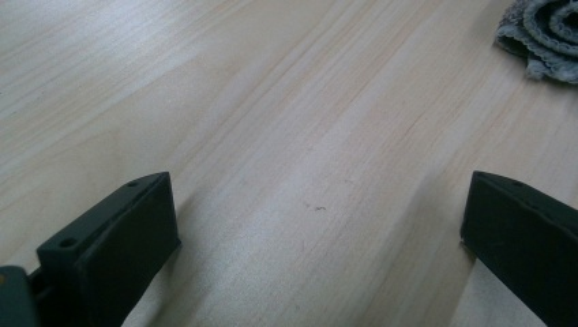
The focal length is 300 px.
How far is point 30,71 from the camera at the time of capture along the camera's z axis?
0.423 ft

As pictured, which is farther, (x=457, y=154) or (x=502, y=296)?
(x=457, y=154)

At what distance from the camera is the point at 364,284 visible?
9.2cm

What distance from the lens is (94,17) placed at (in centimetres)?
14.6

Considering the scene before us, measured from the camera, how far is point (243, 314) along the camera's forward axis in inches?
3.47

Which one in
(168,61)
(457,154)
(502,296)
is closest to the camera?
(502,296)

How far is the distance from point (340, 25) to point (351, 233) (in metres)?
0.102

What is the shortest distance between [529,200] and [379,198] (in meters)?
0.045

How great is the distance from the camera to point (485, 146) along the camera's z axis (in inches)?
4.50

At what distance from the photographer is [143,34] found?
14.1 cm

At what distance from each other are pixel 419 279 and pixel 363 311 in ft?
0.068

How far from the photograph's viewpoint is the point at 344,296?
9.0 cm

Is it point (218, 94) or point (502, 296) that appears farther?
point (218, 94)

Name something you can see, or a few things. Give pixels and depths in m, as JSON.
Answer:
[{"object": "grey cloth", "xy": [544, 34], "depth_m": 0.122}]

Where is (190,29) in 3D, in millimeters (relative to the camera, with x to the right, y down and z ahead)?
(-48, -65, 143)

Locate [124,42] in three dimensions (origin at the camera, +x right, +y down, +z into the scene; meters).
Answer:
(-0.078, -0.057, 0.139)

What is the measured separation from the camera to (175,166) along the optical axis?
0.109 meters

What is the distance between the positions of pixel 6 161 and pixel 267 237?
0.103m
